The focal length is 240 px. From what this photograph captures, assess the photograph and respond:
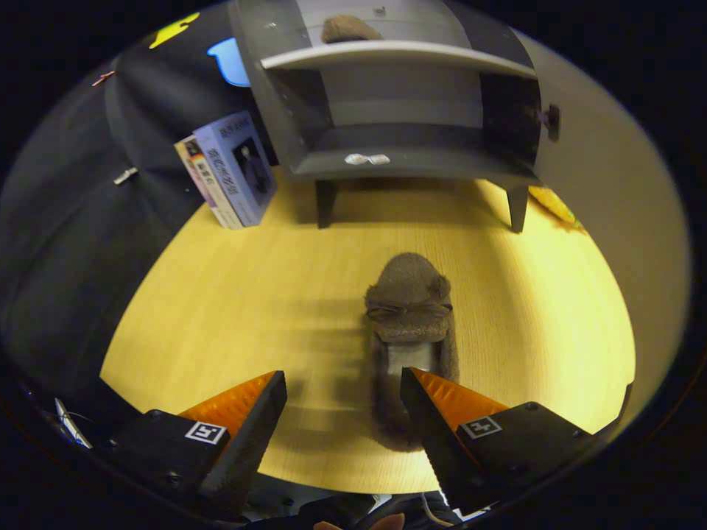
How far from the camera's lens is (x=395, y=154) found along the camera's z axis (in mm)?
306

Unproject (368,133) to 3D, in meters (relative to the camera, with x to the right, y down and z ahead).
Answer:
(0.031, -0.283, 0.389)

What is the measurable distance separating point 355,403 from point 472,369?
0.13 meters

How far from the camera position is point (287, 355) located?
0.853 ft

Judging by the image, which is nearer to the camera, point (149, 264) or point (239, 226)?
point (239, 226)

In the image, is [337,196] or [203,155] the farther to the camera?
[337,196]

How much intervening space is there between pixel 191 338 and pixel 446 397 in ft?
1.16

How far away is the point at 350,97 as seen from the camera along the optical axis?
1.319ft

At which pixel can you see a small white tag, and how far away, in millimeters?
[363,159], 302 millimeters

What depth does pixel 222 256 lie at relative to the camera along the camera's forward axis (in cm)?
40.4

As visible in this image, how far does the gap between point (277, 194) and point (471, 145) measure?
16.58 inches

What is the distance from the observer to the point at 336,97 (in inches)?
15.84

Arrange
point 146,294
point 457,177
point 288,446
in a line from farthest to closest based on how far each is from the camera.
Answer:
1. point 146,294
2. point 457,177
3. point 288,446

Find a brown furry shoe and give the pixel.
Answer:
[410, 309]

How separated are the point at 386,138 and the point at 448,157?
0.13 metres

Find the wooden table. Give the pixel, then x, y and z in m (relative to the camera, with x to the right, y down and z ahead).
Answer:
(233,294), at (-0.183, 0.051, 0.337)

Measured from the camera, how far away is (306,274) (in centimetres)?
33.9

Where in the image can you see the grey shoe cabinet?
[395,110]

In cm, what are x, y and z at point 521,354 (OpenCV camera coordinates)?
(19.4, 11.4, 20.9)

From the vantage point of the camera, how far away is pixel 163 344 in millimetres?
285

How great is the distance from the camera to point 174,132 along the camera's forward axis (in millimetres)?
460
